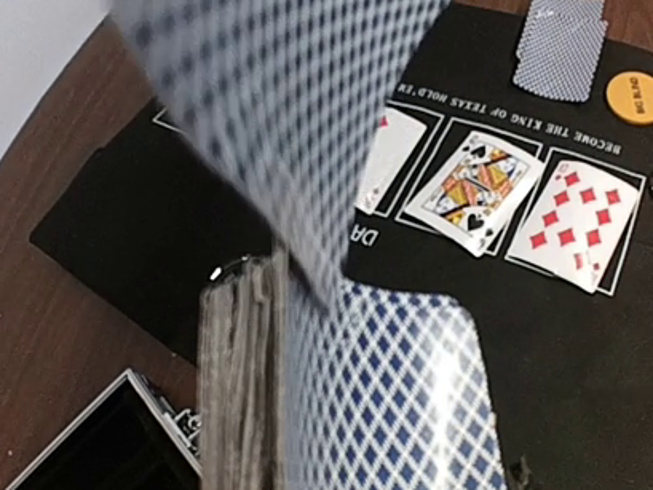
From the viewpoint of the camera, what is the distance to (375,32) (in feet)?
0.250

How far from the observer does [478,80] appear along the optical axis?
1.284 feet

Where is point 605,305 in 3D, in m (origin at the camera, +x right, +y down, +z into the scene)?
(0.162, 0.037, 0.282)

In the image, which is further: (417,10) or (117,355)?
(117,355)

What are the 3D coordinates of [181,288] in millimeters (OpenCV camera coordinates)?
(-100, 30, 361)

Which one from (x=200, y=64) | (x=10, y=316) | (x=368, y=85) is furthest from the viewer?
(x=10, y=316)

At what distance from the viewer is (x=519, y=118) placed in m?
0.365

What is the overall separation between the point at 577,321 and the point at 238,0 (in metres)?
0.284

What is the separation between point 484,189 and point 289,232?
11.56 inches

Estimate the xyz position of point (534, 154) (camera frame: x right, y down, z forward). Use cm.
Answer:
(14.3, -6.3, 34.8)

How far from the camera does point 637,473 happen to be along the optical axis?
0.226 metres

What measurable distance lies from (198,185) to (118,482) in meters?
0.219

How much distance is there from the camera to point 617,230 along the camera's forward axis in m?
0.301

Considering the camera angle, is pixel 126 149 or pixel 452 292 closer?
pixel 452 292

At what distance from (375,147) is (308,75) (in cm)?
31.9

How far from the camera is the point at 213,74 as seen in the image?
5.5 centimetres

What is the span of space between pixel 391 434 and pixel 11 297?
43.7cm

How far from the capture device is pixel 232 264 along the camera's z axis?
35.8cm

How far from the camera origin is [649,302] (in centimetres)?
27.5

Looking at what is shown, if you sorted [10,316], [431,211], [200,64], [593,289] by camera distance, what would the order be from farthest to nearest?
[10,316]
[431,211]
[593,289]
[200,64]

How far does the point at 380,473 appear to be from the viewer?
75 millimetres

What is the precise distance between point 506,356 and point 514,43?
0.262 m

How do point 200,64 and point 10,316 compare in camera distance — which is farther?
point 10,316
